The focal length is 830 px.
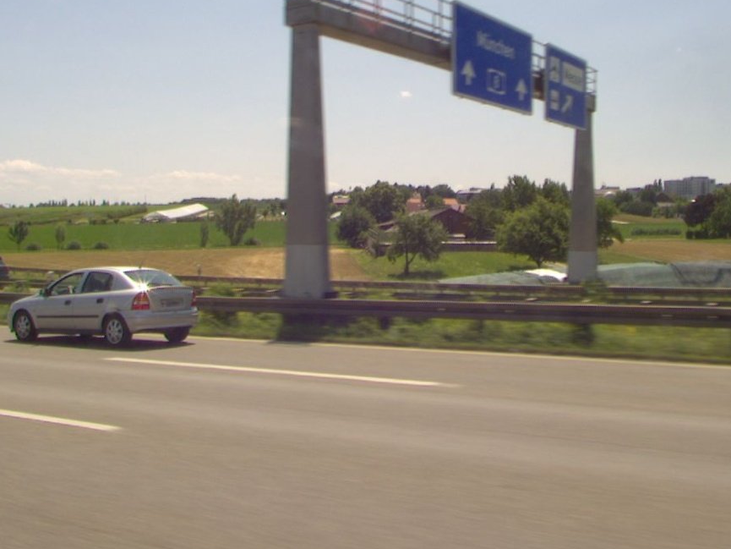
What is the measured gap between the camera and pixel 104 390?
10.1 meters

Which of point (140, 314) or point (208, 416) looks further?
point (140, 314)

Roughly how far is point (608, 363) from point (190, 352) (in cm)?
703

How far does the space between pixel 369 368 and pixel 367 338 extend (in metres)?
3.85

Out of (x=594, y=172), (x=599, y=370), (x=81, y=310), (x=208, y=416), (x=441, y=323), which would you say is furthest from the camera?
(x=594, y=172)

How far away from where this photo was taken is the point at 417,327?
16.2m

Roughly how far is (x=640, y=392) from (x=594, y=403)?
1039mm

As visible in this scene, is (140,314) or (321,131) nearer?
(140,314)

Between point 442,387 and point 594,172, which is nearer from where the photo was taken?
point 442,387

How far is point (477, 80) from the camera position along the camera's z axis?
23.8 metres

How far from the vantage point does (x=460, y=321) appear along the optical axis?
15493 millimetres

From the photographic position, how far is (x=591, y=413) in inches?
332

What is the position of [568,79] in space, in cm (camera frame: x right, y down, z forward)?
(723, -668, 2940)

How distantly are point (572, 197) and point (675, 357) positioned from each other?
2130 centimetres

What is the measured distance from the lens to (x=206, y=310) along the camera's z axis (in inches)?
582

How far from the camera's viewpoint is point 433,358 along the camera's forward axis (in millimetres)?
13366

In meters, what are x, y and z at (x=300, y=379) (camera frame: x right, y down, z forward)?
(-0.86, 1.32, 10.94)

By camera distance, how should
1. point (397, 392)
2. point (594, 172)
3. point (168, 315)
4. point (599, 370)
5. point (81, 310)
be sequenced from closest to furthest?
point (397, 392) → point (599, 370) → point (168, 315) → point (81, 310) → point (594, 172)

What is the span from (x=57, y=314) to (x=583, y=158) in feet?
75.2

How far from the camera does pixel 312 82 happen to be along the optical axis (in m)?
18.6

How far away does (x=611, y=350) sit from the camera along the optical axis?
13.6m

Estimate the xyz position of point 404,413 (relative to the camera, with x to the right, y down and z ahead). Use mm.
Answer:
(397, 1347, 8458)

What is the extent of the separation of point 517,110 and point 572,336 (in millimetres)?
13206
